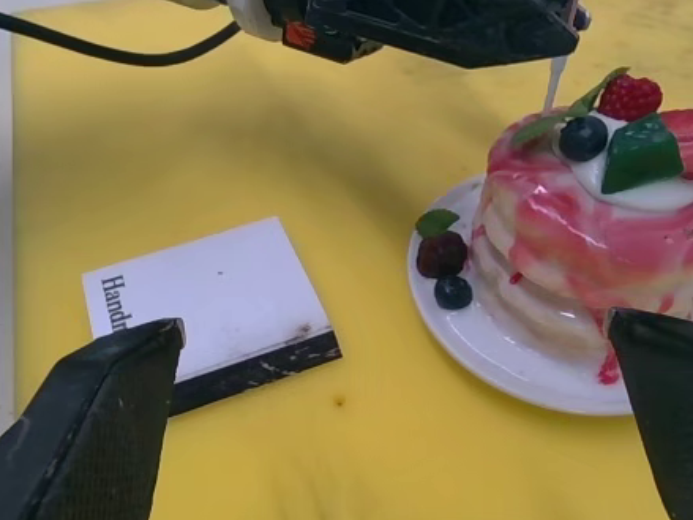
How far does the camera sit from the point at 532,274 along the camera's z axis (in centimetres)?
20.3

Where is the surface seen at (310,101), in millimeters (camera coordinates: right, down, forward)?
(-20, -87, 338)

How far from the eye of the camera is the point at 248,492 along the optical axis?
0.197 m

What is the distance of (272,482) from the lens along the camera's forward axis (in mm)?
199

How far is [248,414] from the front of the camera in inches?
8.47

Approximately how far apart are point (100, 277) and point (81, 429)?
0.643 ft

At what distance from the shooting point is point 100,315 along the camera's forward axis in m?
0.235

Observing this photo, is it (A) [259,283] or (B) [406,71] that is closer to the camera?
(A) [259,283]

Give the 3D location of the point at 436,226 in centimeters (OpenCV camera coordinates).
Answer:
(3.7, -1.4, 25.6)

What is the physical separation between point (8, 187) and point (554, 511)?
0.281 metres

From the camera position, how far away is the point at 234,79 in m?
0.352

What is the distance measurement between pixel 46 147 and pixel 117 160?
0.042 metres

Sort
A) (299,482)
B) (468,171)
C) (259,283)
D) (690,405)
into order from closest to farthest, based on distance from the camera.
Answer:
(690,405), (299,482), (259,283), (468,171)

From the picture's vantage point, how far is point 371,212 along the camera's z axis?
0.281m

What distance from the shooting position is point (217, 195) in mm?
289

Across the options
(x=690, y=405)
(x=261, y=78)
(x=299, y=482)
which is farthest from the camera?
(x=261, y=78)

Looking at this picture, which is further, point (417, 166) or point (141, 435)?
point (417, 166)

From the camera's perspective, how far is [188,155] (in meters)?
0.308

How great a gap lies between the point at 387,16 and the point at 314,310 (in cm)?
11.0

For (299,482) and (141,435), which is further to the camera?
(299,482)

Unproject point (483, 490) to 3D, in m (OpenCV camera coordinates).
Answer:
(0.045, 0.075, 0.199)

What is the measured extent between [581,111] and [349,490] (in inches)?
5.78
